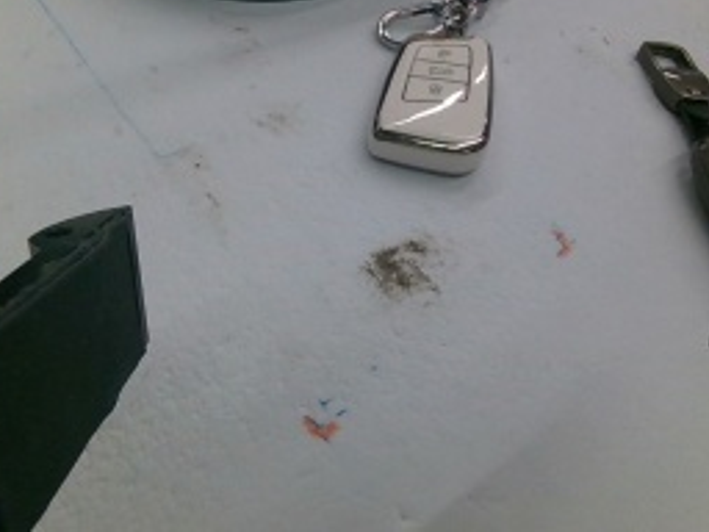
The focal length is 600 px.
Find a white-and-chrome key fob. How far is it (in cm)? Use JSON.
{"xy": [430, 126], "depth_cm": 20.2}
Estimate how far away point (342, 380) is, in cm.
15.9
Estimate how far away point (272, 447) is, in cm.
14.6
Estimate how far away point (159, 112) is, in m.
0.21
